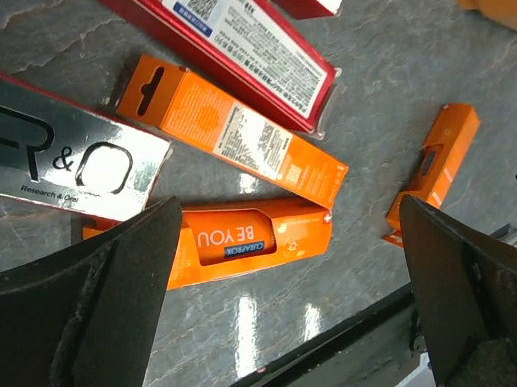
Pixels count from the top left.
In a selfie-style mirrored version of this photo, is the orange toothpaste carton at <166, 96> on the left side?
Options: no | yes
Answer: no
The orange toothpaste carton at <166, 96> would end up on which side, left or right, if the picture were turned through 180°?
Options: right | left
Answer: right
